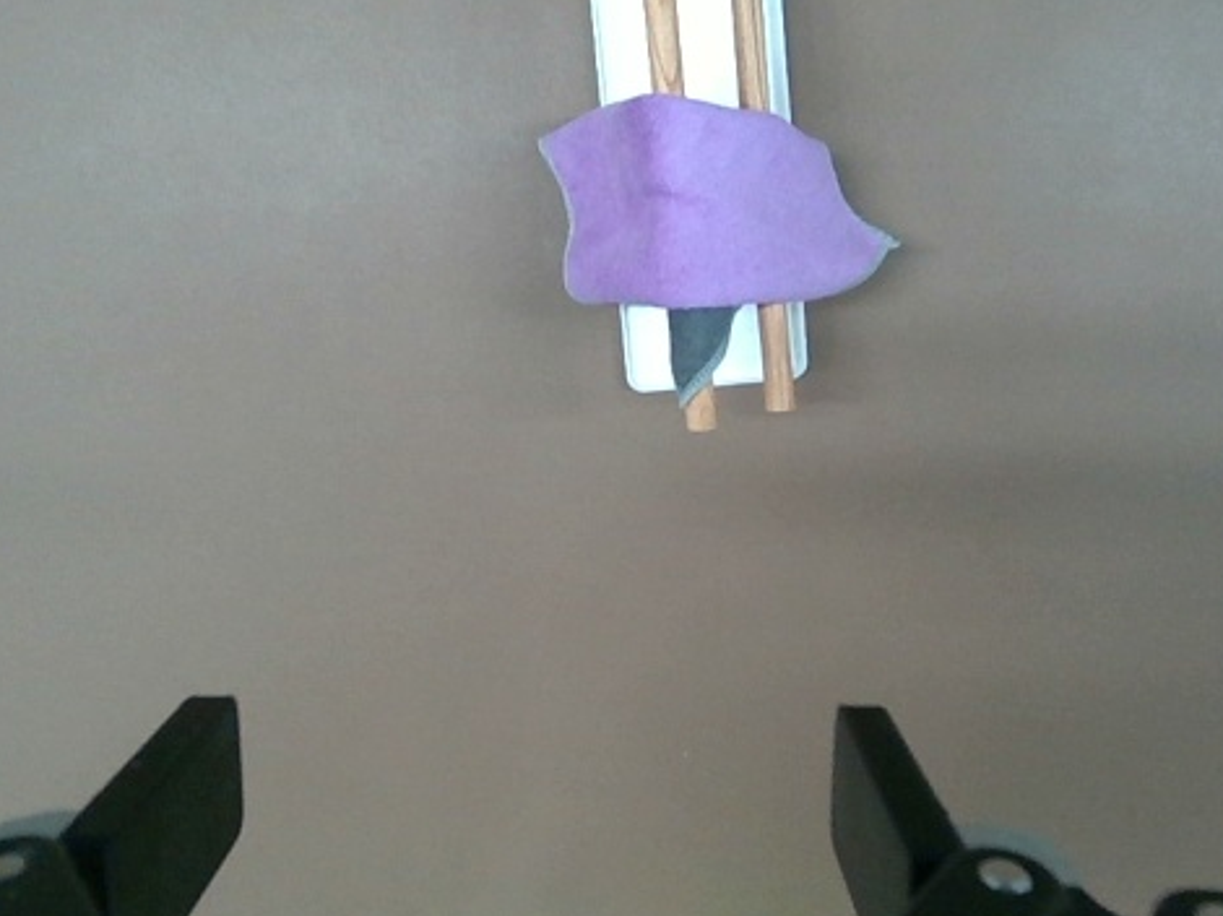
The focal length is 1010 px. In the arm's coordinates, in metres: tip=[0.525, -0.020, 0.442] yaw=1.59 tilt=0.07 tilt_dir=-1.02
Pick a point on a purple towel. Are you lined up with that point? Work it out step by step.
Purple towel: at (703, 201)
Going straight down, the gripper lands at: (631, 392)
Error right in the picture ≈ 0.039 m
Error up in the picture ≈ 0.105 m
Picture right, in the arm's axes = (cos(yaw), sin(yaw)) = (cos(1.59), sin(1.59)) = (-0.019, 1.000)
Picture up, in the arm's axes = (-sin(yaw), cos(yaw)) = (-1.000, -0.019)
Move = error right · picture right + error up · picture up = 0.039 · (-0.019, 1.000) + 0.105 · (-1.000, -0.019) = (-0.106, 0.037) m
New position = tip + move = (0.525, -0.020) + (-0.106, 0.037) = (0.419, 0.017) m
Distance to move = √((-0.106)² + 0.037²) = 0.112 m
Lined up (within 0.02 m)? 0.112 ≥ 0.02, so no
